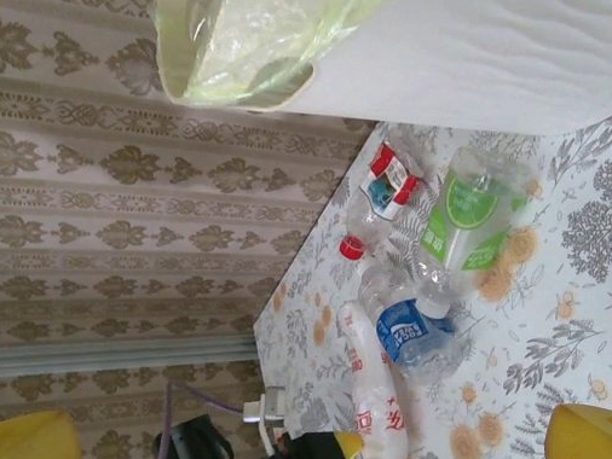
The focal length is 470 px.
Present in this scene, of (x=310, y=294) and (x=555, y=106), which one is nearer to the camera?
(x=555, y=106)

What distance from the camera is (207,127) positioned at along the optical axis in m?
0.58

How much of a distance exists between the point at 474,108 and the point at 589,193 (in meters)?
0.13

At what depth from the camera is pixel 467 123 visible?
33.6cm

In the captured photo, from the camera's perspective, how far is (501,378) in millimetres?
420

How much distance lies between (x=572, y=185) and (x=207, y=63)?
301 mm

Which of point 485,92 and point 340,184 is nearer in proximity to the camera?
point 485,92

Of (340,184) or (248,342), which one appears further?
(248,342)

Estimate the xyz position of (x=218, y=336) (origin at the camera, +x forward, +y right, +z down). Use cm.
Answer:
(102.4, -19.2, 23.5)

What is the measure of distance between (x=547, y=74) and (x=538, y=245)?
0.539 ft

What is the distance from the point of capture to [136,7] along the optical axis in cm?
45.1

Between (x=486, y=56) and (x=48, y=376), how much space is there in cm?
93.5

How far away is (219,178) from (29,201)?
0.797ft

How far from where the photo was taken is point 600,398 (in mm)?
338

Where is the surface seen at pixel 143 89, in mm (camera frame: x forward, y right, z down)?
(521, -178, -152)

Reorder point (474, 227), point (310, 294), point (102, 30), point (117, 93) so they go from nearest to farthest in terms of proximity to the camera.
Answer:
1. point (474, 227)
2. point (102, 30)
3. point (117, 93)
4. point (310, 294)

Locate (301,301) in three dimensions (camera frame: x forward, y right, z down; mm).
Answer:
(808, -7, 124)

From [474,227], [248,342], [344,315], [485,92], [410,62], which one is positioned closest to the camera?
[410,62]

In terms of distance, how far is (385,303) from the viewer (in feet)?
1.75

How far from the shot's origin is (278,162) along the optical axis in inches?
25.80

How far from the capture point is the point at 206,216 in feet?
2.32

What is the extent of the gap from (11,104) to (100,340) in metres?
0.56

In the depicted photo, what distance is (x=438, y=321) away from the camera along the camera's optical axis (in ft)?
1.52
